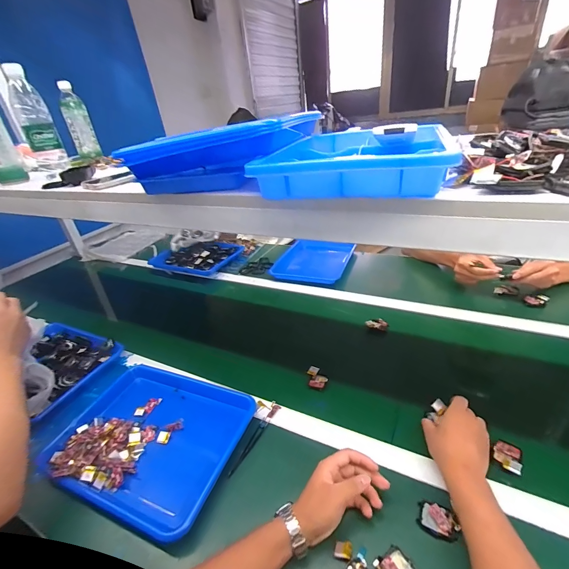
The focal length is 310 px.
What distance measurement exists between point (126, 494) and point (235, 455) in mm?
174

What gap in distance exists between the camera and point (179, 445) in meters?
0.562

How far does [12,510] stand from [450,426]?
2.088 feet

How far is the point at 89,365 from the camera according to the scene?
748mm

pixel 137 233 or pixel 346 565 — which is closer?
pixel 346 565

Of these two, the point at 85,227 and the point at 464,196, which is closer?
the point at 464,196

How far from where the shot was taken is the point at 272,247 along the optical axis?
1.283 metres

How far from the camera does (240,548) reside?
0.382 metres

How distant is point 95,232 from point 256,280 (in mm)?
1441

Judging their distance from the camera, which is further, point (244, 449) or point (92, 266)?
point (92, 266)

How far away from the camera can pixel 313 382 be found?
0.642 metres

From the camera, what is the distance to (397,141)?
0.392 metres

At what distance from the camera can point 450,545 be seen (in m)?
0.400

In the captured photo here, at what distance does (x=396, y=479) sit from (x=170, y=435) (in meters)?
0.390

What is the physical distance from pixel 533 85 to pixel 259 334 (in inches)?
52.85

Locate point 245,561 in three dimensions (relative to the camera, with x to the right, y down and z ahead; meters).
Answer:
(-0.047, 0.331, 0.371)

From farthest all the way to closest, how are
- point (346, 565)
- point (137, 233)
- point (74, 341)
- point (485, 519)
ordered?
point (137, 233), point (74, 341), point (346, 565), point (485, 519)

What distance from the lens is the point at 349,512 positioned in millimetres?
445

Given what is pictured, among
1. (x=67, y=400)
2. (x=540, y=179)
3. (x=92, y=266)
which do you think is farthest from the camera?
(x=92, y=266)

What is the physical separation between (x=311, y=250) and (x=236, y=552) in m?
0.952

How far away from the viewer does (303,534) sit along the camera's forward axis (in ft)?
1.284

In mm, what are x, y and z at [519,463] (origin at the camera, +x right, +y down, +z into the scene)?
(352, 267, 466)

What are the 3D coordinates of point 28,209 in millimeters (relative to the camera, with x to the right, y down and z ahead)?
(-550, -162, 669)
